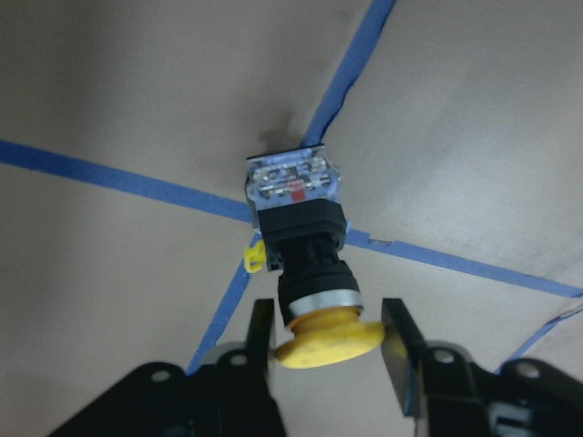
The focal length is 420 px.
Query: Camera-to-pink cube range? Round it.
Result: No pink cube in this image.
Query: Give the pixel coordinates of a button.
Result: [300, 259]
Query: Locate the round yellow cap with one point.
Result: [329, 343]
